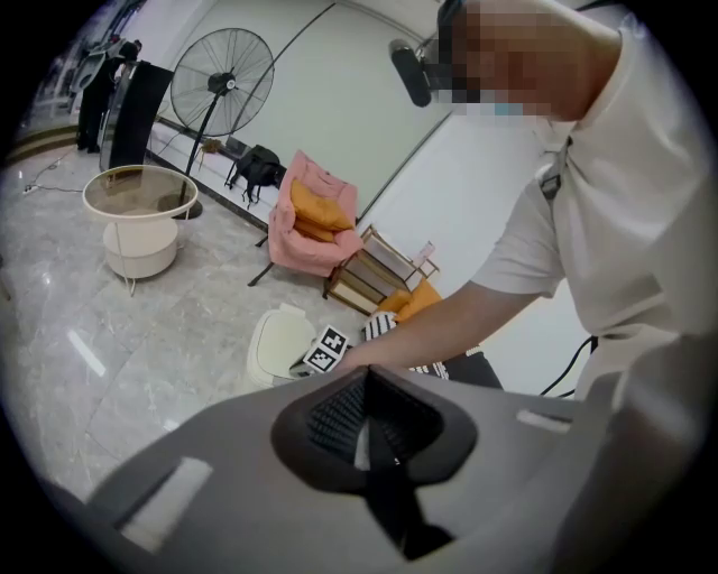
Is the point at (287, 260) or is the bin located at (276, 342) the farther one from the camera?
Answer:
the point at (287, 260)
Need depth of the point at (249, 195) from the camera.
Answer:
4.5 ft
what is distance of the point at (233, 261) to the camera
Answer:
3.6 ft
The point at (360, 253) is how far from the camera?
Answer:
4.9 ft
Is the point at (447, 206) out past 7 ft from the camera? Answer yes or no.
Answer:
no
When you look at this photo, can you tell me which of the two, the point at (348, 251) or the point at (336, 277), is positioned farther away from the camera that took it?
Answer:
the point at (336, 277)
